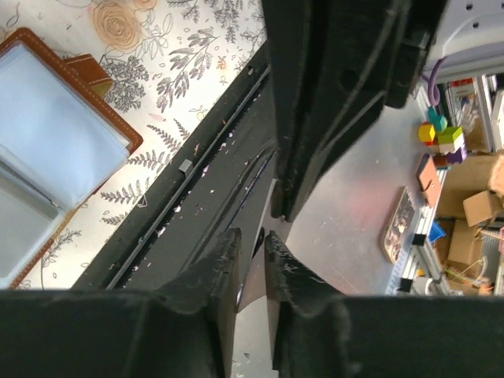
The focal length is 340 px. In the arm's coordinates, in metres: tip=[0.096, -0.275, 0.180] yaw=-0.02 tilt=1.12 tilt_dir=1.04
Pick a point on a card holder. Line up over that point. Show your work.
Card holder: pixel (25, 139)
Spot straight below the gripper: (101, 219)
Gap right in the picture ≈ -0.056 m
Gap up in the picture ≈ 0.054 m
Picture right, in the arm's axes = (cos(yaw), sin(yaw)) = (cos(-0.02), sin(-0.02)) = (1.000, -0.020)
Picture up, in the arm's axes = (-sin(yaw), cos(yaw)) = (0.020, 1.000)
Move = gap right * picture right + gap up * picture up = -0.056 * (1.000, -0.020) + 0.054 * (0.020, 1.000) = (-0.055, 0.055) m
Goal = tip + move = (0.096, -0.275) + (-0.055, 0.055) = (0.041, -0.220) m
Length of the move = sqrt((-0.055)^2 + 0.055^2) = 0.078 m
Lined up to begin with (within 0.02 m)? 0.078 >= 0.02, so no
